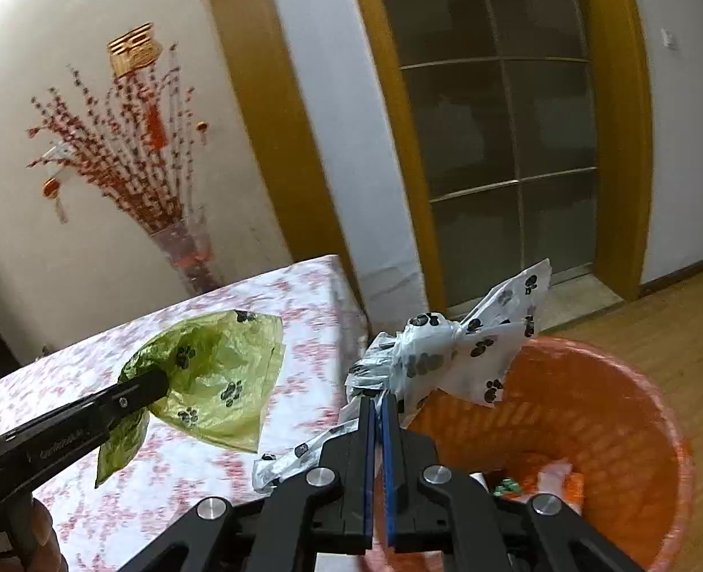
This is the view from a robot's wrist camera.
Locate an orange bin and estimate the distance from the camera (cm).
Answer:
(607,404), 26.2 centimeters
